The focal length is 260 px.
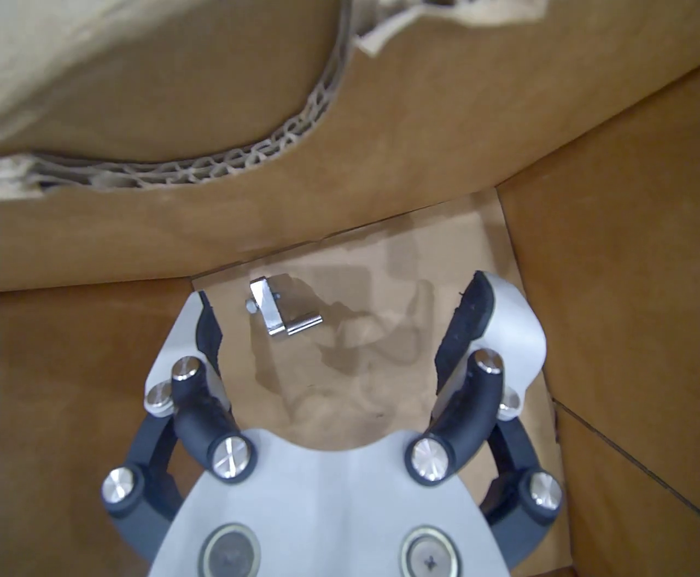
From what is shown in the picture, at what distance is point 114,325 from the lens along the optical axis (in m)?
0.119

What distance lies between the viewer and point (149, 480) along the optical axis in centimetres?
6.2

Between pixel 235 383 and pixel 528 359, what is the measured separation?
7.20 inches

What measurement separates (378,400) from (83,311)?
168mm

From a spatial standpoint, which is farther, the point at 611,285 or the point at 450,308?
the point at 450,308

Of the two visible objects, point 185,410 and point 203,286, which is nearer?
point 185,410

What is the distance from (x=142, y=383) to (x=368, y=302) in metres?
0.130

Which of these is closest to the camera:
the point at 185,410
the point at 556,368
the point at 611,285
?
the point at 185,410

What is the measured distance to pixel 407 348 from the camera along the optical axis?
6.79 inches

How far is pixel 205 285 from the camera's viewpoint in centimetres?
18.6

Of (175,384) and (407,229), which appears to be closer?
(175,384)

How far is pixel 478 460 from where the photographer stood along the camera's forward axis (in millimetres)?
171

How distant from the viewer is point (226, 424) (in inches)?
2.60

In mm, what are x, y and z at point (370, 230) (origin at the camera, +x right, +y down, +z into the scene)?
(20, -31, 173)

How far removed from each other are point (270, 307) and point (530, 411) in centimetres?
18.6

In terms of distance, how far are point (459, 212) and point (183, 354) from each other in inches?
6.55

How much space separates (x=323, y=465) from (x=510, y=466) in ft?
0.176

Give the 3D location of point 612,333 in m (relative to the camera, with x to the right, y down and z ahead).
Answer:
(0.131, 0.027, 0.114)

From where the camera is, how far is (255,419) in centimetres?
18.9

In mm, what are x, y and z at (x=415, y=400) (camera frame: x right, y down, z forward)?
(50, 83, 173)

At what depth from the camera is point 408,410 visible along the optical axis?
17.4 cm

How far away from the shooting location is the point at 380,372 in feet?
0.576

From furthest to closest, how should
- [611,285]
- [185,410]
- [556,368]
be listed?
[556,368] > [611,285] > [185,410]
